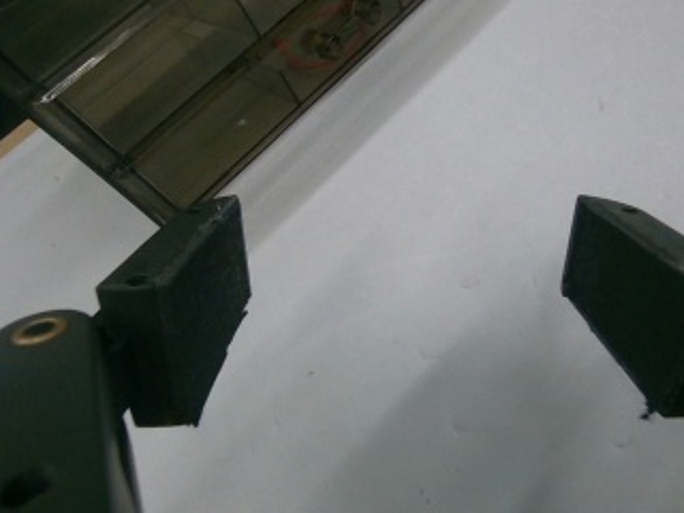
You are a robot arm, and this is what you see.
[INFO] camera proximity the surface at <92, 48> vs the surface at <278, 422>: the surface at <278, 422>
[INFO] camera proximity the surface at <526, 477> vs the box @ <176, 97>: the surface at <526, 477>
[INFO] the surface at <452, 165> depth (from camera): 16cm
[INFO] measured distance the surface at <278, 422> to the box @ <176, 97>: 13cm
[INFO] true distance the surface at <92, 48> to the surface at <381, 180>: 11cm
